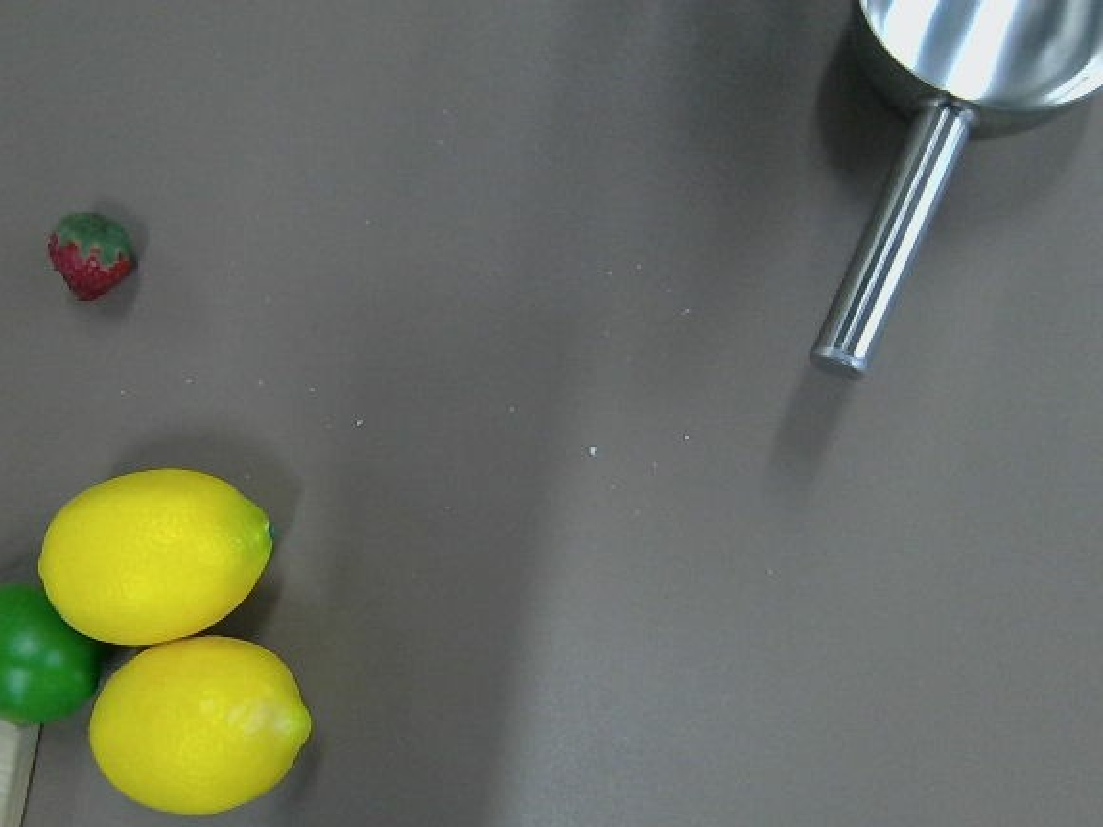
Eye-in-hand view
- What's the strawberry's width?
- about 30 mm
- Estimate the distance from the camera to the metal scoop.
- about 304 mm
